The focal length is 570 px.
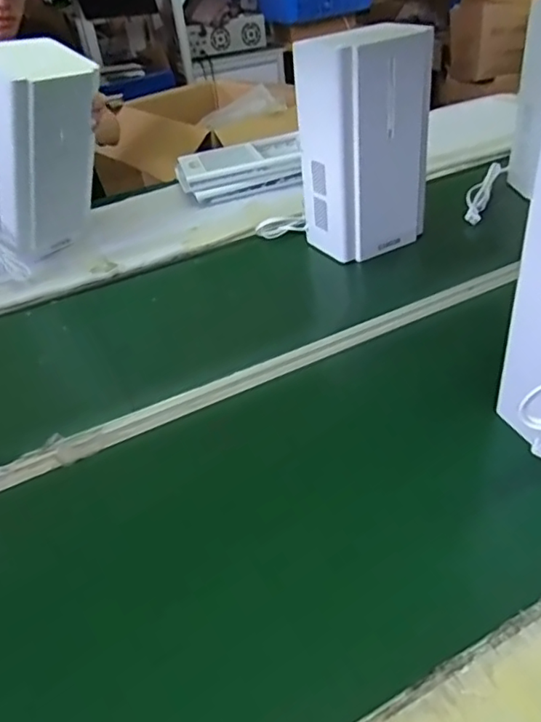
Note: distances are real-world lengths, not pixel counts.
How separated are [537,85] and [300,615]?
1.08 meters

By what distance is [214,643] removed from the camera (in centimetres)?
74.9

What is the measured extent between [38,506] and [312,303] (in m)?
0.64

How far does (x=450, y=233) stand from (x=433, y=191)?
88 mm

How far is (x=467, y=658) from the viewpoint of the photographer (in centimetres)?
45.3

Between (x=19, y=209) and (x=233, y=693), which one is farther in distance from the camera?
(x=19, y=209)

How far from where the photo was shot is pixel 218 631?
2.482 ft

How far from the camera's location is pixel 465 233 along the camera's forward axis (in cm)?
114.0

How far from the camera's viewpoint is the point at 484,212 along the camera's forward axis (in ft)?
3.79

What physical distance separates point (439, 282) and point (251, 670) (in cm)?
76.3

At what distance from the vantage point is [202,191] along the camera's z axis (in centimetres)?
130.3

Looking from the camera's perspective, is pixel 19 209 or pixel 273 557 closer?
pixel 273 557

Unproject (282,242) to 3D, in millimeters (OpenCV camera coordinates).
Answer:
(24, -238, 1145)

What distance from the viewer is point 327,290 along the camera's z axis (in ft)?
3.70

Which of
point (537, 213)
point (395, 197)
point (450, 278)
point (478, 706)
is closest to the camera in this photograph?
point (478, 706)

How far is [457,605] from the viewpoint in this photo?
2.277ft

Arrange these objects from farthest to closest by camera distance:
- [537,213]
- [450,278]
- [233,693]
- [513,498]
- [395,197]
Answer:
[450,278] > [395,197] > [233,693] > [513,498] > [537,213]

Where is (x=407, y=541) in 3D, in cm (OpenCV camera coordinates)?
(17.5, 23.1, 72.9)

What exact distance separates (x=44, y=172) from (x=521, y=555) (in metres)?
0.98

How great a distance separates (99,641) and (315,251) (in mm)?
752

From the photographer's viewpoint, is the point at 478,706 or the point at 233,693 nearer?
the point at 478,706

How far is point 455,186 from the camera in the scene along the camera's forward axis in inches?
44.54

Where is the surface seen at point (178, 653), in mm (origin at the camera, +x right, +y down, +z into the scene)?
(-120, 381, 741)
